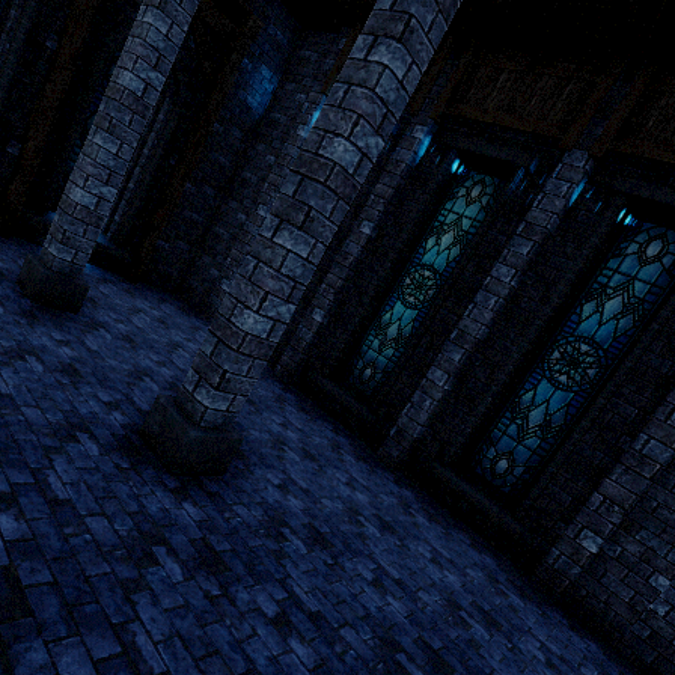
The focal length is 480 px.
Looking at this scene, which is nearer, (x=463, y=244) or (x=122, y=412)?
(x=122, y=412)

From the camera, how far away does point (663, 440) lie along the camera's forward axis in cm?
647

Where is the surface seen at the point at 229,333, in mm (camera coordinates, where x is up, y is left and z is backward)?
(21, 1008, -4396)

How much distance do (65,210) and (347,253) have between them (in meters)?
5.13

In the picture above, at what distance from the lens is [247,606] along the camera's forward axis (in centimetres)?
329

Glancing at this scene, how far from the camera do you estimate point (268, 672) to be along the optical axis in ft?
9.31

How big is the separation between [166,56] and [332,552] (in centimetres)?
660

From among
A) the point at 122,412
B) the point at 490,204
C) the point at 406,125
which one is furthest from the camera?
the point at 406,125

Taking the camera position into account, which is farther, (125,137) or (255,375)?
(125,137)

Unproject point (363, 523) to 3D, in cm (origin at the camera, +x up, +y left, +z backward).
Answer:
(-227, -30, -569)

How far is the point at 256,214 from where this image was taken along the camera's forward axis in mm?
11602

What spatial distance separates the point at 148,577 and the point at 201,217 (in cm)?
1061

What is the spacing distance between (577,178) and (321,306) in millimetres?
4781

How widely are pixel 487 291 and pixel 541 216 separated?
4.46 feet

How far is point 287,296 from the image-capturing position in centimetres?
448

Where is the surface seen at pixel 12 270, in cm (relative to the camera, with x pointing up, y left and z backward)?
(106, 523, -747)

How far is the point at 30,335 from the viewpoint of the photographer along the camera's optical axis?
5.58 metres

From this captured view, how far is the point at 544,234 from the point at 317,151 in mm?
4951

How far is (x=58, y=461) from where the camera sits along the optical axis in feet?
11.9

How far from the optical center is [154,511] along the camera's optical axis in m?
3.72

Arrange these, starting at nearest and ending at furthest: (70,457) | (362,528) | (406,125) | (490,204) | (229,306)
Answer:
(70,457)
(229,306)
(362,528)
(490,204)
(406,125)

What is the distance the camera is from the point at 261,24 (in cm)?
1082

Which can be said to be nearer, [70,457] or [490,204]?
[70,457]
